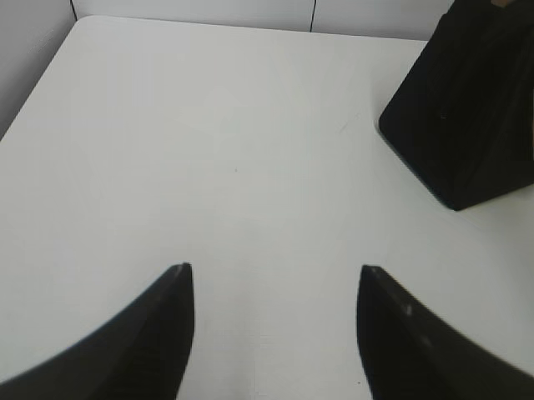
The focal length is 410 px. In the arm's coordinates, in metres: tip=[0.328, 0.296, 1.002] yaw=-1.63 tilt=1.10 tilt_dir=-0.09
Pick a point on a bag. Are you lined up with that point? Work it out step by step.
Bag: at (467, 117)
Spot straight below the gripper: below the picture
Gap right in the picture ≈ 0.203 m
Gap up in the picture ≈ 0.276 m
Picture right, in the arm's axes = (cos(yaw), sin(yaw)) = (cos(-1.63), sin(-1.63)) = (-0.059, -0.998)
Picture up, in the arm's axes = (-sin(yaw), cos(yaw)) = (0.998, -0.059)
Move = gap right × picture right + gap up × picture up = 0.203 × (-0.059, -0.998) + 0.276 × (0.998, -0.059) = (0.263, -0.219) m
New position = tip + move = (0.328, 0.296) + (0.263, -0.219) = (0.591, 0.077) m
Length of the move = √(0.263² + (-0.219)²) = 0.342 m
Lined up (within 0.02 m)? 0.342 ≥ 0.02, so no
